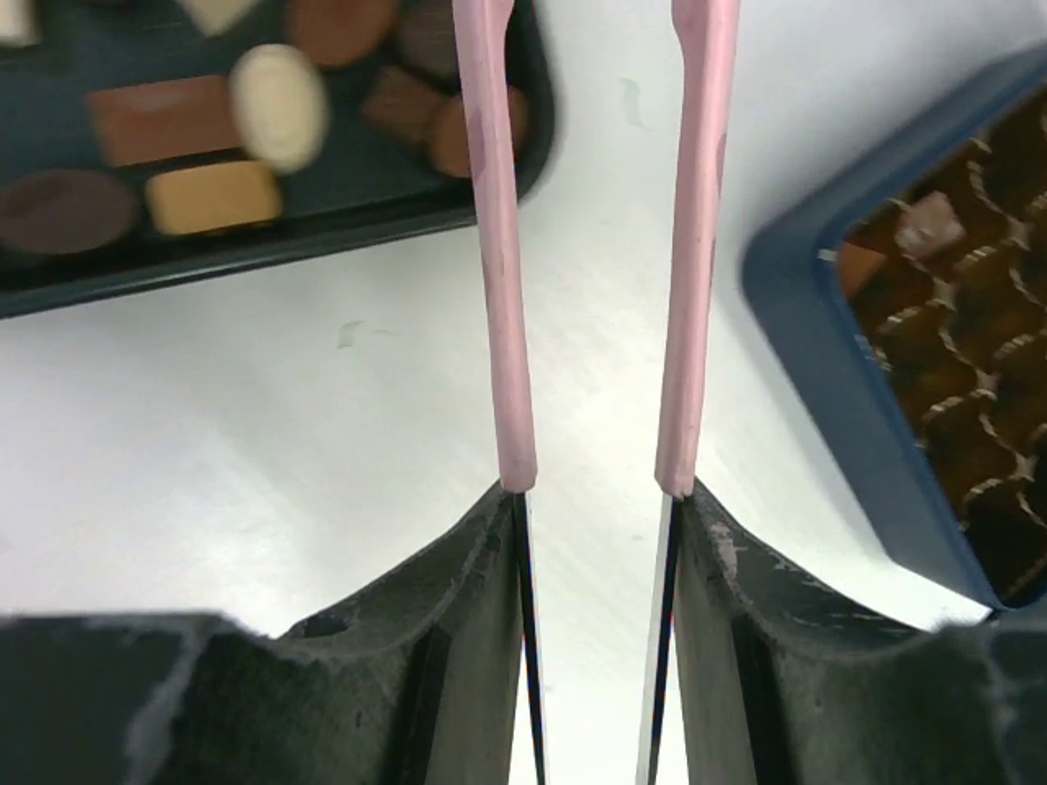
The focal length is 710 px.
* **farther from camera (the tray near (1038,352) vs the white oval chocolate near (277,82)):** the tray
* **the brown bar near (161,121) width:** 0.021 meters
